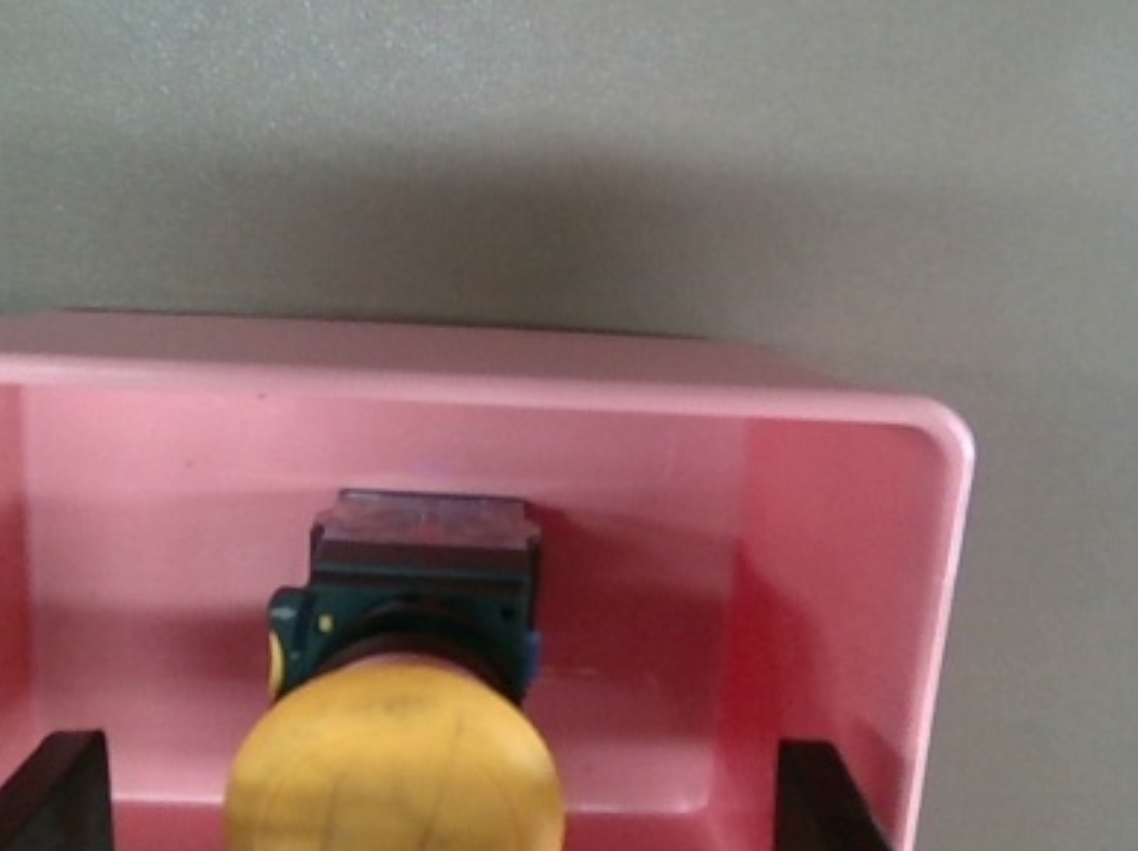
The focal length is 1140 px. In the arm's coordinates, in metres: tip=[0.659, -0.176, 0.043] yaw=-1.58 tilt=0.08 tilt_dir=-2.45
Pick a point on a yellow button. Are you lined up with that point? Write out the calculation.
Yellow button: pixel (396, 826)
Spot straight below the gripper: (453, 767)
Error right in the picture ~ -0.006 m
Error up in the picture ~ 0.014 m (as if seen from straight overhead; perspective puts the point's pixel below the landing spot)
Picture right, in the arm's axes = (cos(yaw), sin(yaw)) = (cos(-1.58), sin(-1.58)) = (-0.009, -1.000)
Picture up, in the arm's axes = (-sin(yaw), cos(yaw)) = (1.000, -0.009)
Move = error right * picture right + error up * picture up = -0.006 * (-0.009, -1.000) + 0.014 * (1.000, -0.009) = (0.014, 0.006) m
New position = tip + move = (0.659, -0.176) + (0.014, 0.006) = (0.673, -0.170) m
Distance to move = sqrt(0.014**2 + 0.006**2) = 0.015 m
Lined up (within 0.02 m)? 0.015 < 0.02, so yes
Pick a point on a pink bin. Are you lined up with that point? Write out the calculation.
Pink bin: pixel (317, 364)
Spot straight below the gripper: (453, 767)
Error right in the picture ~ -0.015 m
Error up in the picture ~ 0.063 m
Picture right, in the arm's axes = (cos(yaw), sin(yaw)) = (cos(-1.58), sin(-1.58)) = (-0.009, -1.000)
Picture up, in the arm's axes = (-sin(yaw), cos(yaw)) = (1.000, -0.009)
Move = error right * picture right + error up * picture up = -0.015 * (-0.009, -1.000) + 0.063 * (1.000, -0.009) = (0.063, 0.014) m
New position = tip + move = (0.659, -0.176) + (0.063, 0.014) = (0.722, -0.162) m
Distance to move = sqrt(0.063**2 + 0.014**2) = 0.065 m
Lined up (within 0.02 m)? 0.065 >= 0.02, so no
